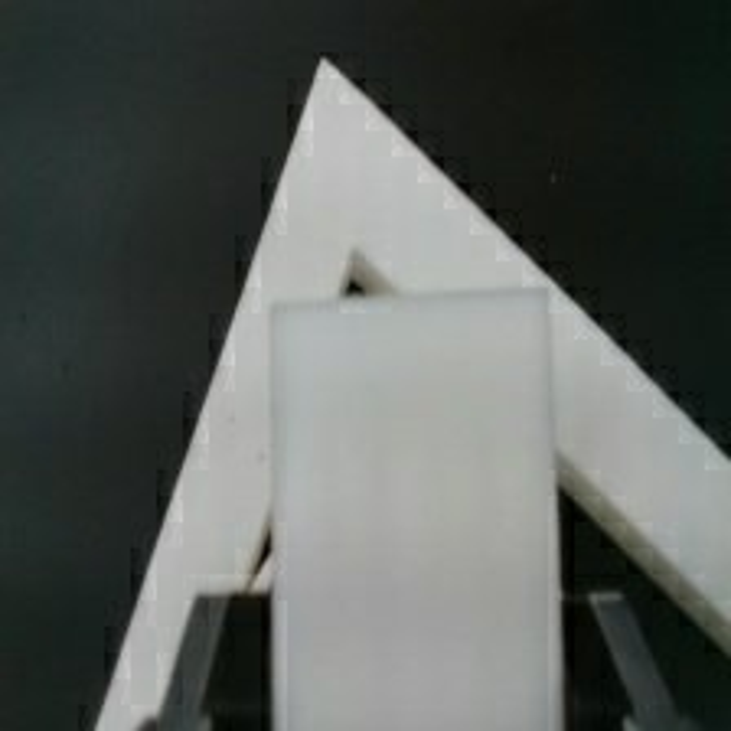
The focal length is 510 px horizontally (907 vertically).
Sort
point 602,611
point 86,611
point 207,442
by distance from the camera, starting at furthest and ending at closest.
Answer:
point 86,611, point 207,442, point 602,611

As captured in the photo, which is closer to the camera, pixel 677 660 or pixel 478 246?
pixel 478 246

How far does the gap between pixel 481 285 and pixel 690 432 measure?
56 mm

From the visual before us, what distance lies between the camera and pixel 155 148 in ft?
0.508

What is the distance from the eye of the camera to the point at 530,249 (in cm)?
16.1

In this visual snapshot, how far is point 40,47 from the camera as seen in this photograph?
0.506 feet

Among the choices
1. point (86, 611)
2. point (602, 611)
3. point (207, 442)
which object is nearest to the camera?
point (602, 611)

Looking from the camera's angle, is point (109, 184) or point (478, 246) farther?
point (109, 184)

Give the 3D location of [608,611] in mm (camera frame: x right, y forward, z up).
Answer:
(38, 82, -23)

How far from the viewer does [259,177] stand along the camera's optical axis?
15.6 centimetres

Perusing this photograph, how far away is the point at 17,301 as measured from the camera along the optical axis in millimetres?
151

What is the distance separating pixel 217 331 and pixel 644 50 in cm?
14.3

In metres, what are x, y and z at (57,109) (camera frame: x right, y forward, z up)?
(-0.093, 0.154, 0.042)

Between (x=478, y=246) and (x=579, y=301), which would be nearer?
(x=478, y=246)

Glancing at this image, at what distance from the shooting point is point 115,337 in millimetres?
152

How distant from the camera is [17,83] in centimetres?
15.3

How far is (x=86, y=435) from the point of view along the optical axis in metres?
0.151

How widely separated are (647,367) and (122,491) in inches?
6.31

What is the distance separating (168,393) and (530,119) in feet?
0.394

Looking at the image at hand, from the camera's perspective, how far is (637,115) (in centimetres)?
16.4

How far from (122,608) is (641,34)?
0.614 ft

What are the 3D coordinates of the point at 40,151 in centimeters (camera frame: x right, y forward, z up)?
(-9.8, 15.3, 3.5)
